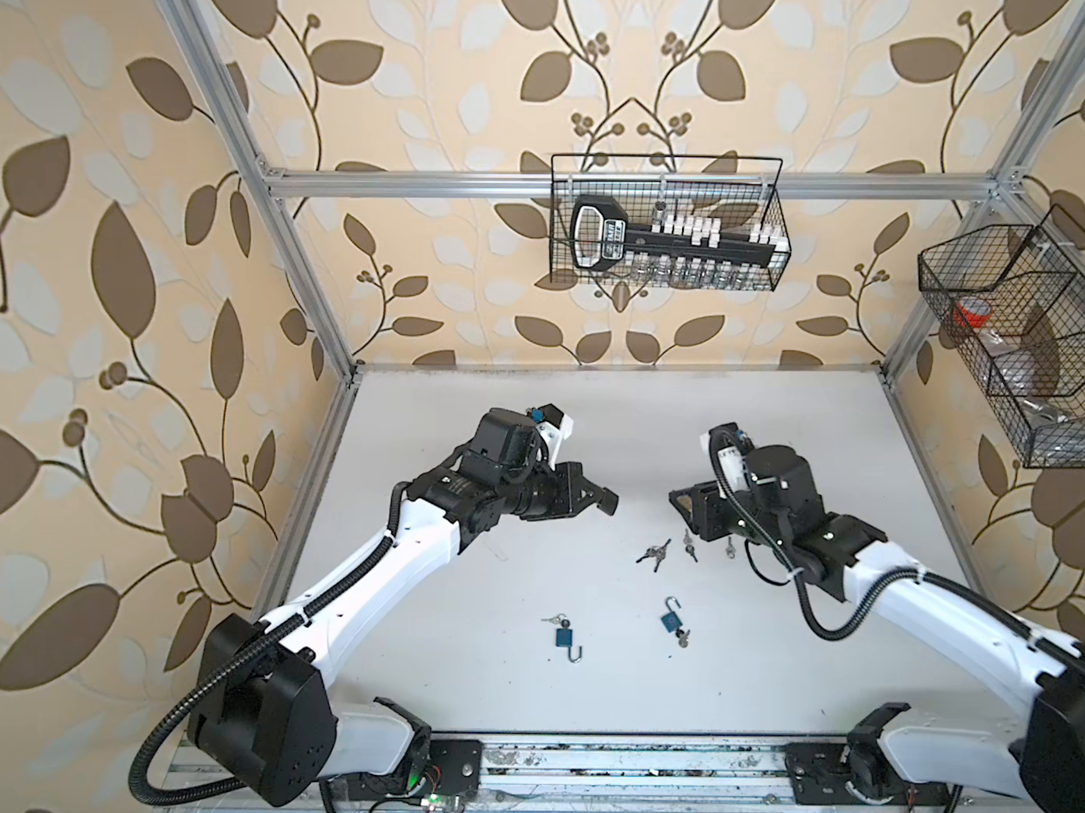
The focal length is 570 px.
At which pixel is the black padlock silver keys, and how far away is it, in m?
(657, 553), 0.956 m
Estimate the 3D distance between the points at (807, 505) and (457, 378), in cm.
81.2
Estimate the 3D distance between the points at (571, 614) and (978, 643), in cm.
55.7
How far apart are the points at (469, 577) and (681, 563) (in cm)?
49.1
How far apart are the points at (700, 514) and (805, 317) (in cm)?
63.1
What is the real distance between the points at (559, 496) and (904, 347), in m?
0.885
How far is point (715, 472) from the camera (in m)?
0.618
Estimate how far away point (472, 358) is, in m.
1.228
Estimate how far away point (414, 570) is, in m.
0.522
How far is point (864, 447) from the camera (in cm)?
110.2
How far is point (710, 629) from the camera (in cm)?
87.7
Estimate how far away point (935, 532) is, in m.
0.988
